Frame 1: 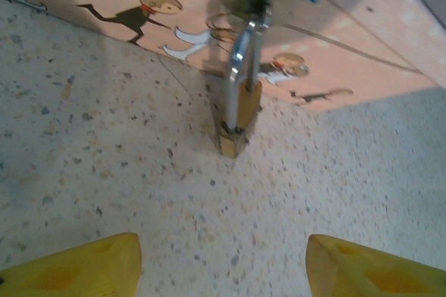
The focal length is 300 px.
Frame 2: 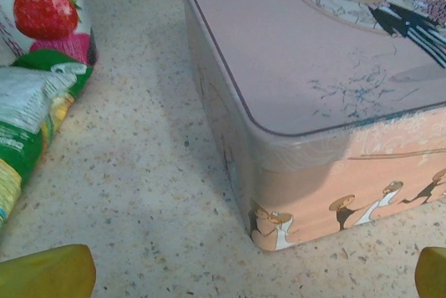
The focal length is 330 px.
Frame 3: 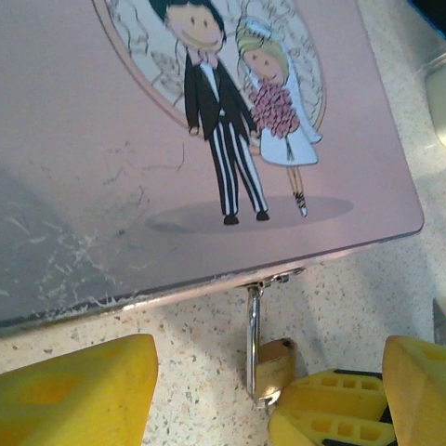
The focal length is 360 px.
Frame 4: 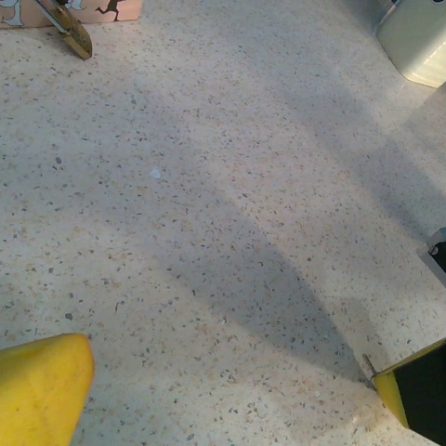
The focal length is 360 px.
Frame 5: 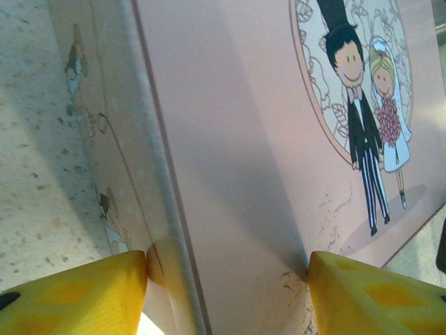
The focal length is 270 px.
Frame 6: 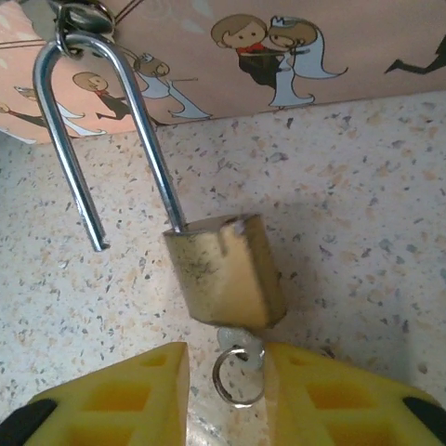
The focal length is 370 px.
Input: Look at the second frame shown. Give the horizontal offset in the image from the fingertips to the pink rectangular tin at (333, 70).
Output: About 33mm right, I think.
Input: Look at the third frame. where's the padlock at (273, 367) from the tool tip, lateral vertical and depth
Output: Should be 3mm right, 91mm down and 75mm forward.
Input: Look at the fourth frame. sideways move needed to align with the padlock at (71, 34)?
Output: Looks like 150mm left.
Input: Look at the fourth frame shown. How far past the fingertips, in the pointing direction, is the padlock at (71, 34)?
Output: Around 231mm to go.
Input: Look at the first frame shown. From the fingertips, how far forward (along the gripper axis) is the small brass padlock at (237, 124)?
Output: 42mm more.
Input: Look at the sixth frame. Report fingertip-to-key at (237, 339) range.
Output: About 7mm.
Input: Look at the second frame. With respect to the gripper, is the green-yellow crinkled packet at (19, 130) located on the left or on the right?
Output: The green-yellow crinkled packet at (19, 130)? left.
